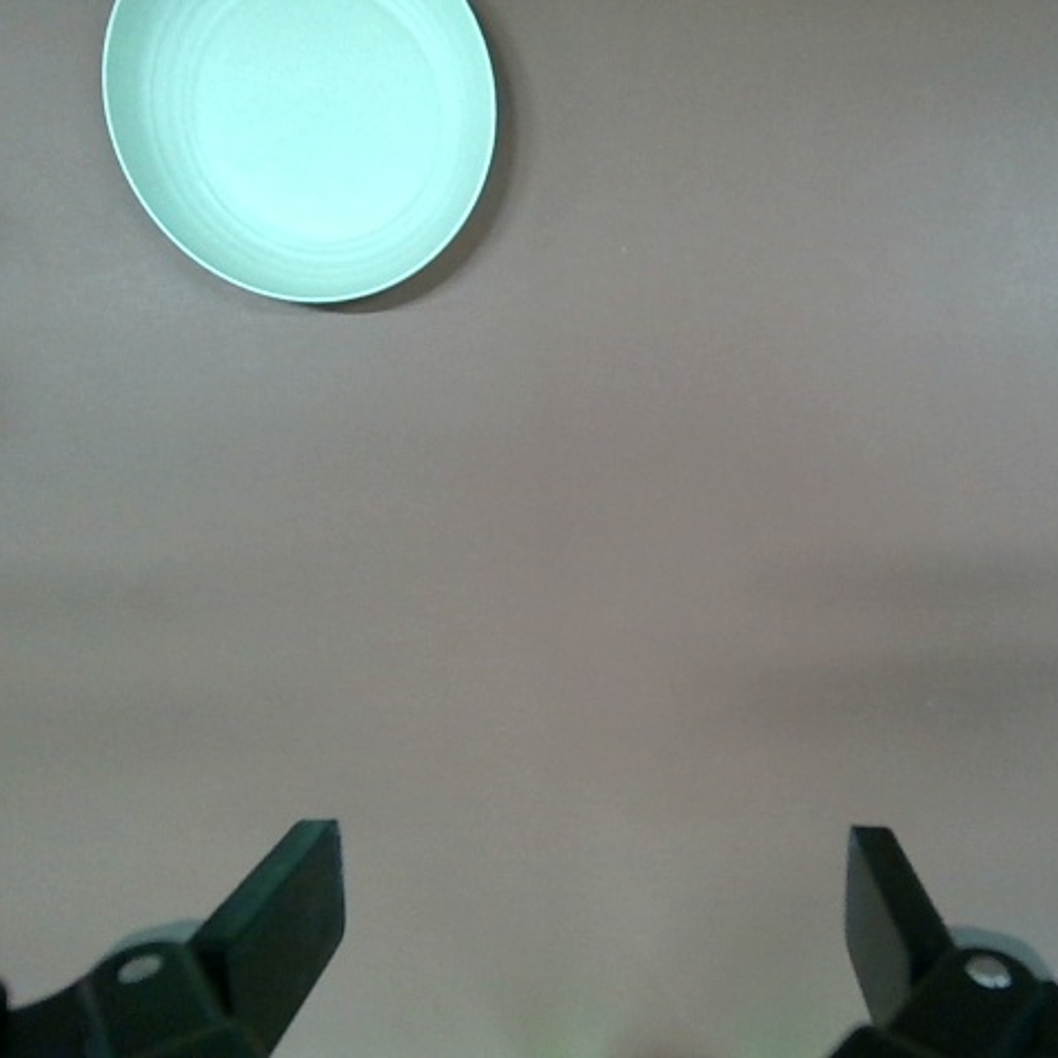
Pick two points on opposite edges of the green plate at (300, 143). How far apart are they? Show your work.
True span ~ 22.2 cm
Edge pixels: (114, 148), (493, 148)
Span in the image = 493 - 114 = 379 px
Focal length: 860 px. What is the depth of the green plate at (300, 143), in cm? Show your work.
Distance = focal length * true span / span in the image = 860 * 22.2 / 379 = 50.4 cm
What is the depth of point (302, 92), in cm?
51.8
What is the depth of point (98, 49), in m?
0.51
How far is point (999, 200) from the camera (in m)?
0.55
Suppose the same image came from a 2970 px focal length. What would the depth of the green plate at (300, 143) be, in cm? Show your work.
Distance = focal length * true span / span in the image = 2970 * 22.2 / 379 = 174.0 cm
